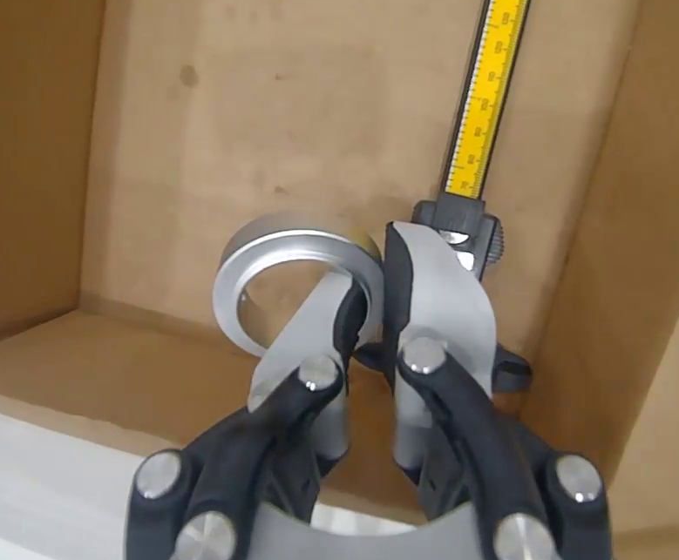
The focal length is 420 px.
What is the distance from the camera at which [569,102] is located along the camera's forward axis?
0.470 feet

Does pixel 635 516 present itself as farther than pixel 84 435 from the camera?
No

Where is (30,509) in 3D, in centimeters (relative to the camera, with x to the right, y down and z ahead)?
(-16.7, 12.3, 23.1)

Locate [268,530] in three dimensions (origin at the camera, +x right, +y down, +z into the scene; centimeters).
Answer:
(-1.0, 3.7, 6.3)

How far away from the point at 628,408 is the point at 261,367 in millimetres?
95

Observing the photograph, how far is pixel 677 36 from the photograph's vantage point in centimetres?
10.8

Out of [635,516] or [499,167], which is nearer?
[635,516]

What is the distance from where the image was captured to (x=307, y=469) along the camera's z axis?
0.292 feet

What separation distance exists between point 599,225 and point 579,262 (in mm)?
15

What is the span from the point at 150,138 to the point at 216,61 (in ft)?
0.135

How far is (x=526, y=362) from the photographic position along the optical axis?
0.163 meters

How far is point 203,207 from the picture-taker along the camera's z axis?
175 millimetres

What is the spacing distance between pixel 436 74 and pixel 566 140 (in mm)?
54

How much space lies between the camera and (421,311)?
9.7 centimetres

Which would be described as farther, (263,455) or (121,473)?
(121,473)

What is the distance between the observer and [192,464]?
76 millimetres

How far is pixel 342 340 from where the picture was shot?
0.106 metres
